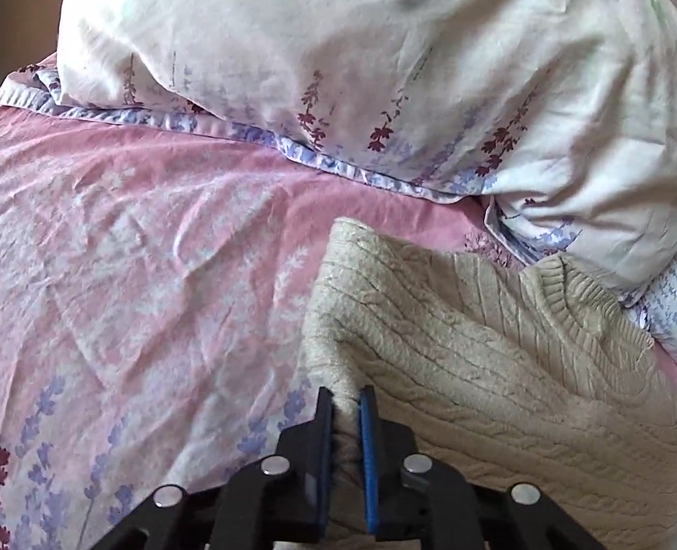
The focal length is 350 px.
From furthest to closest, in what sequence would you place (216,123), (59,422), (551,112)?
(216,123), (551,112), (59,422)

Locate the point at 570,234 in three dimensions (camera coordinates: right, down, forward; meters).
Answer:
(0.160, -0.032, 0.203)

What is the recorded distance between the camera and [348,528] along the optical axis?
0.302 ft

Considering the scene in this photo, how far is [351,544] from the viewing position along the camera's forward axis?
90 mm

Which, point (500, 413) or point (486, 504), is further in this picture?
point (500, 413)

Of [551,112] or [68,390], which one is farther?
[551,112]

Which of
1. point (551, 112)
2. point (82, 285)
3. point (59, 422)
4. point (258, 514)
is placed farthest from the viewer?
point (551, 112)

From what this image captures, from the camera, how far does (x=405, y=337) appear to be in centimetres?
14.9

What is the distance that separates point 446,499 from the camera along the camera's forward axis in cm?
6.1

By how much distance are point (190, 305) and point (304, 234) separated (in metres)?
0.072

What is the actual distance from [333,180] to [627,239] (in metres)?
0.214

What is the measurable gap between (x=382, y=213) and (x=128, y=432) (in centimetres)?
17.7

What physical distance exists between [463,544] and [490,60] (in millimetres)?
184

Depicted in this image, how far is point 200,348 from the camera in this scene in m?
0.132

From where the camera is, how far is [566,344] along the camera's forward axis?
0.203m

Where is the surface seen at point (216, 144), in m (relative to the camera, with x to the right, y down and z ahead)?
(-0.077, -0.084, 0.201)

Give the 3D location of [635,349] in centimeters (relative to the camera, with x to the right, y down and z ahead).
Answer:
(30.2, 6.6, 25.3)

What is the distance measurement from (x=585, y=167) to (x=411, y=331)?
0.149 meters

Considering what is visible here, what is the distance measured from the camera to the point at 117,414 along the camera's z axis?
0.343 ft

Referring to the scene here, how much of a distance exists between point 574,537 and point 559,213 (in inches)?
7.85

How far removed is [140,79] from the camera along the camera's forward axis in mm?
160

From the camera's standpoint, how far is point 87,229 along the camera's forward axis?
5.54 inches

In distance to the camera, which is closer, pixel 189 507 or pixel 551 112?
pixel 189 507
